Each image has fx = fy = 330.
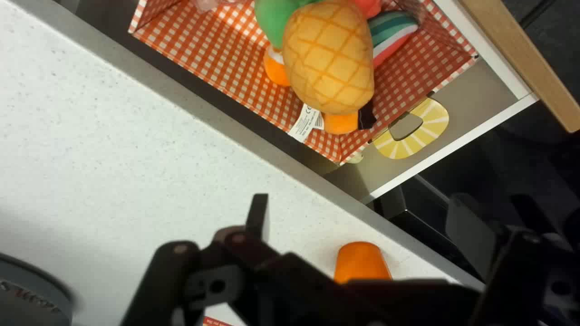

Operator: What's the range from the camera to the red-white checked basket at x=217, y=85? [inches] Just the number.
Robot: 12.7
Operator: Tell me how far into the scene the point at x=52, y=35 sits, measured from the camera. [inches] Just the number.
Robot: 9.2
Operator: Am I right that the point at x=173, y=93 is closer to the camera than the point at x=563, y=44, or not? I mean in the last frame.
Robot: Yes
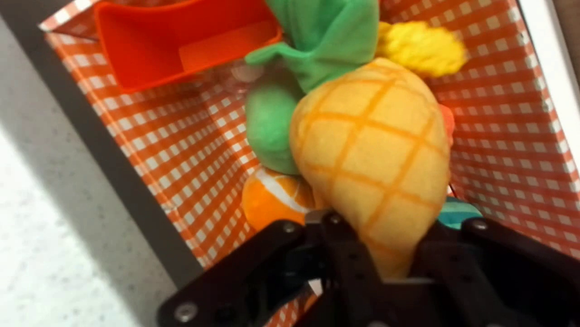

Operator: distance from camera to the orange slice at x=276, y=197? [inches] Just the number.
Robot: 7.4
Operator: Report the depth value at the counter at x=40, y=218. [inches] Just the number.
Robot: 3.6
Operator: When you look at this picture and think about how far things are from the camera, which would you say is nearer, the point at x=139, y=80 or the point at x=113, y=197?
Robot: point at x=113, y=197
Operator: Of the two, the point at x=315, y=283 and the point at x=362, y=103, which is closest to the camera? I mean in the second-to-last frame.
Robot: point at x=315, y=283
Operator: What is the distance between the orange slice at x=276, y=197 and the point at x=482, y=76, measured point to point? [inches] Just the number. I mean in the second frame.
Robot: 4.9
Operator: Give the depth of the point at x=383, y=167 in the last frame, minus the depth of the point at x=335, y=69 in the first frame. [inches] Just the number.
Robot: -6.0
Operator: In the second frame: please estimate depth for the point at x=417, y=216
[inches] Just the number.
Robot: 4.5
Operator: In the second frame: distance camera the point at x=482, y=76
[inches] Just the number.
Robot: 6.6
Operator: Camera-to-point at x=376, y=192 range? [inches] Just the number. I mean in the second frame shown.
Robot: 4.5
